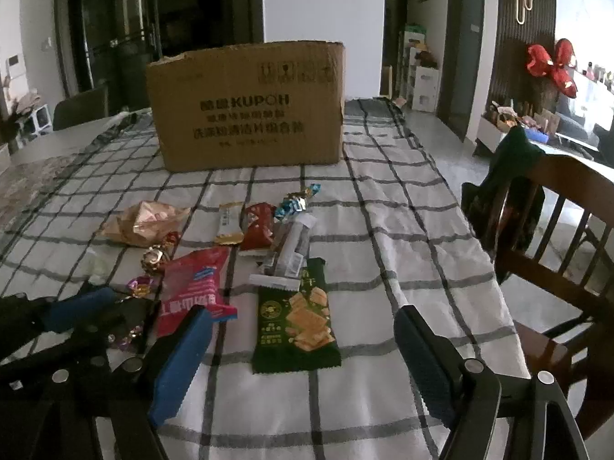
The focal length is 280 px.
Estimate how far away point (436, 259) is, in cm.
21.6
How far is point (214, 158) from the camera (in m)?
0.330
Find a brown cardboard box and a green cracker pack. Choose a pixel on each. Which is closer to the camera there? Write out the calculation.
Brown cardboard box: pixel (249, 104), depth ≈ 28.6 cm
Green cracker pack: pixel (295, 338), depth ≈ 16.0 cm
Depths: 16.0 < 28.6
Answer: green cracker pack
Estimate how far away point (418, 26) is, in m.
2.892
